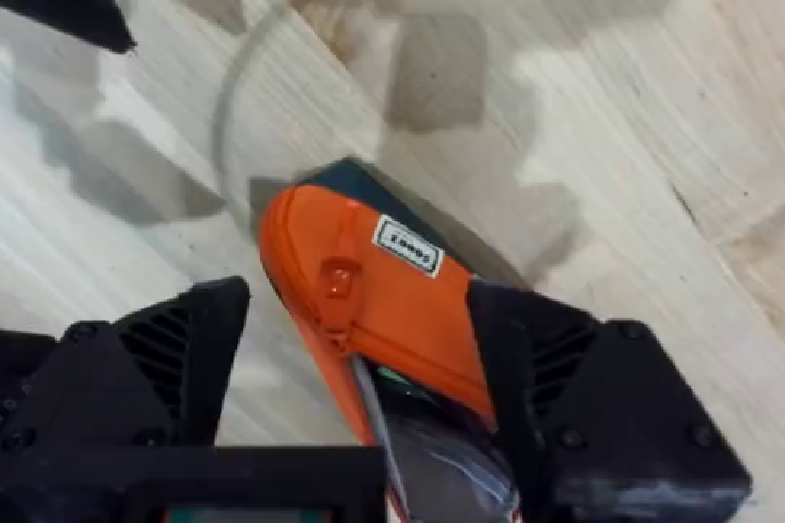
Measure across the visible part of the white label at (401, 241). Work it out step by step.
Physical size ≈ 3.6 cm
Endpoints: (377, 227), (439, 264)
Size in the image = √((439 − 377)² + (264 − 227)²) = 72 px
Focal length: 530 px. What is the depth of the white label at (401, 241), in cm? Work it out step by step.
Distance from the camera = focal length × physical size ÷ size in the image = 530 × 3.6 ÷ 72 = 26.5 cm
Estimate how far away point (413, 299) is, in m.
0.243
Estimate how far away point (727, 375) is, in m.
0.326
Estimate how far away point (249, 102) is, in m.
0.283
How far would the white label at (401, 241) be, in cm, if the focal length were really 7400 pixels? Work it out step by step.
Distance from the camera = focal length × physical size ÷ size in the image = 7400 × 3.6 ÷ 72 = 370.0 cm
